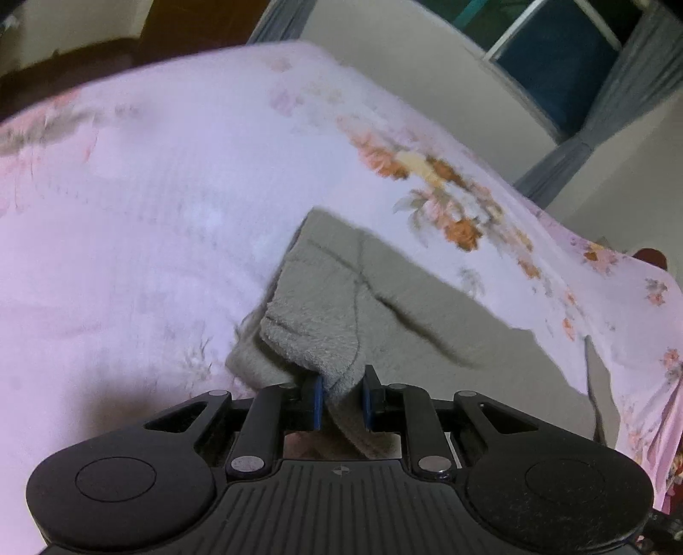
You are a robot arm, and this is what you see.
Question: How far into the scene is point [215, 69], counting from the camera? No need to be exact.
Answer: I'd estimate 34 centimeters.

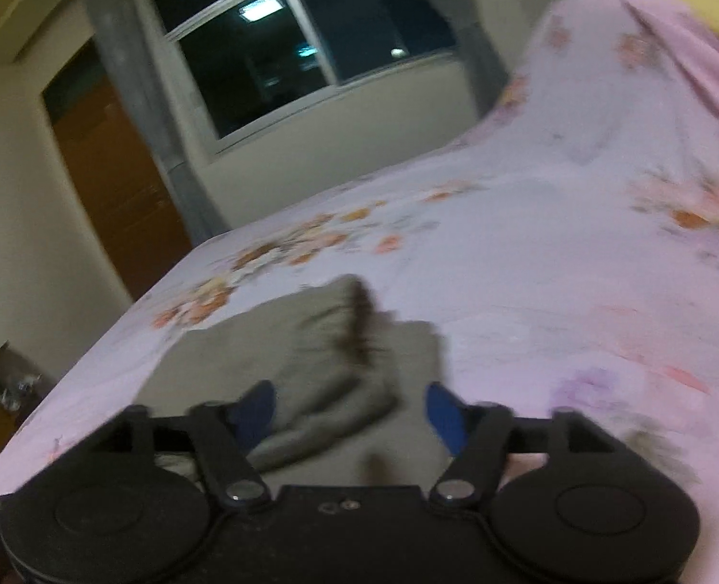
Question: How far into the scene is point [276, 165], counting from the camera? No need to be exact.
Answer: I'd estimate 194 centimeters.

